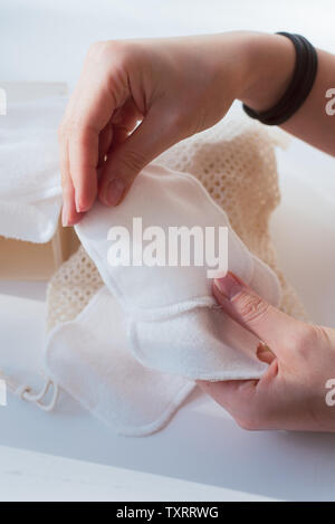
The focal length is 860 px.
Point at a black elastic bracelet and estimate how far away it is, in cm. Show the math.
Position in the image: (295, 85)
Endpoints: (271, 124), (312, 45)
Apparent size = sqrt((312 - 271)**2 + (124 - 45)**2) = 89 px
True size ~ 5.8 cm
Distance from the camera = focal length * true size / apparent size = 860 * 5.8 / 89 = 56.0 cm
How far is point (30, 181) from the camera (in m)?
0.52
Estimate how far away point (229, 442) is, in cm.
50.1
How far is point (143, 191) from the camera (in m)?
0.49
